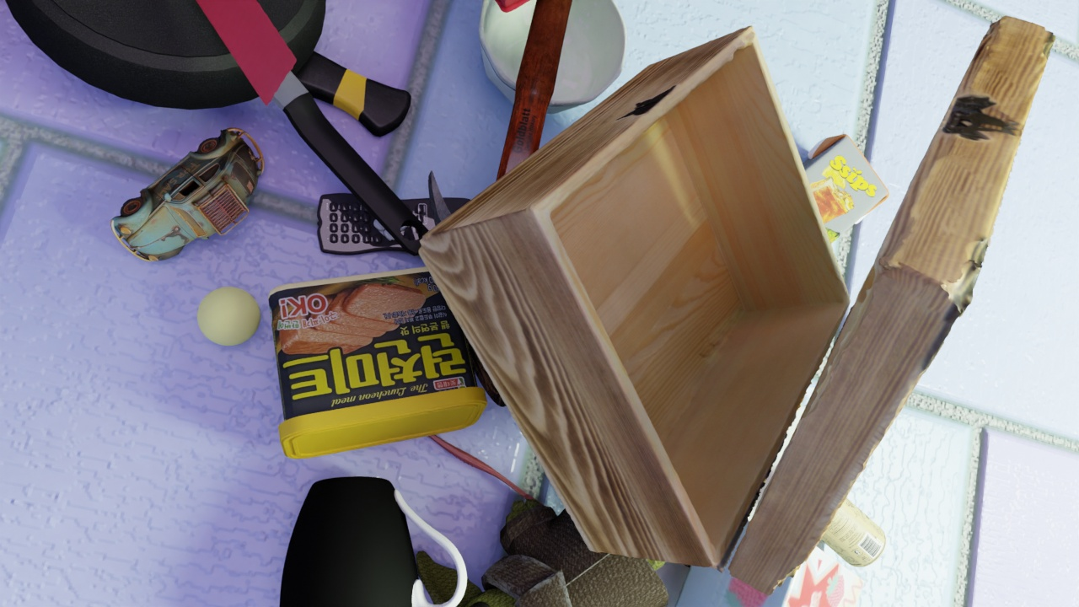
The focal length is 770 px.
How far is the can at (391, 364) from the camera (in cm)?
52.2
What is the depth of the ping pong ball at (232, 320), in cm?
52.3
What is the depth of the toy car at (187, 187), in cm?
52.0
